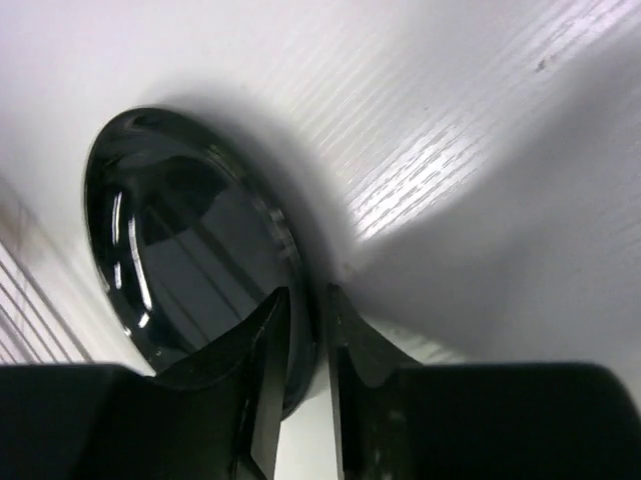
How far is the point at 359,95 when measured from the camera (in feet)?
0.381

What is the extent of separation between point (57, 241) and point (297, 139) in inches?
9.36

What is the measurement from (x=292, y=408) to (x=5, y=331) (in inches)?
17.89

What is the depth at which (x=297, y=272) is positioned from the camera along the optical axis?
14.6 cm

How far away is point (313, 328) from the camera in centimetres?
15.4

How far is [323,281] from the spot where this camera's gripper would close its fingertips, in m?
0.008

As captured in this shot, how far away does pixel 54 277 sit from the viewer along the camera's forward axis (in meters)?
0.310

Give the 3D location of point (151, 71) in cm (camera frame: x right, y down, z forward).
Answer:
(-7.1, -7.2, 16.4)

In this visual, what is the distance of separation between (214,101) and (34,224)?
236 millimetres

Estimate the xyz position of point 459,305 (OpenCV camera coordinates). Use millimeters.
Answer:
(41, 19, 119)

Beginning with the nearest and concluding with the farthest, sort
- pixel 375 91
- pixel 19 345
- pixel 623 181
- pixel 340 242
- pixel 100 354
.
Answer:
pixel 623 181 → pixel 375 91 → pixel 340 242 → pixel 100 354 → pixel 19 345

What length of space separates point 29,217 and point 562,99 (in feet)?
1.145

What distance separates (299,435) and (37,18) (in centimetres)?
24.9

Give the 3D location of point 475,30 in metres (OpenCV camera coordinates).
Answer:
(0.037, -0.051, 0.094)

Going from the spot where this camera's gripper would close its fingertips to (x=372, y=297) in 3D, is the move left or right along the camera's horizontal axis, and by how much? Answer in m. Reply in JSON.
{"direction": "right", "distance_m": 0.022}

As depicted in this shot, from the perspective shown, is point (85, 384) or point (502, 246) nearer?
point (85, 384)

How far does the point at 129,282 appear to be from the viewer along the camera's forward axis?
216mm

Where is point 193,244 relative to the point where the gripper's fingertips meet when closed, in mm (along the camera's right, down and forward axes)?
(-51, -18, 25)

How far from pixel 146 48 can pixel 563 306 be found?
0.177m

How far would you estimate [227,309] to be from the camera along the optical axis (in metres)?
0.177

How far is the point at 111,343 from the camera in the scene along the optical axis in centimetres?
28.6

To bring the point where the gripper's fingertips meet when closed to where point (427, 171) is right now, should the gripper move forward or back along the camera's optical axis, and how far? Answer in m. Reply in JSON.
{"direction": "back", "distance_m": 0.037}

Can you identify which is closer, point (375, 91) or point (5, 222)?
point (375, 91)

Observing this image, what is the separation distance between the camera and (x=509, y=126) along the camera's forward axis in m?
0.096

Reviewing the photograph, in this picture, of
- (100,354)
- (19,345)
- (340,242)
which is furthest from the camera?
(19,345)

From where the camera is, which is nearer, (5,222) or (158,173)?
(158,173)

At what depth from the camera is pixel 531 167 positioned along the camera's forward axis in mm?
96
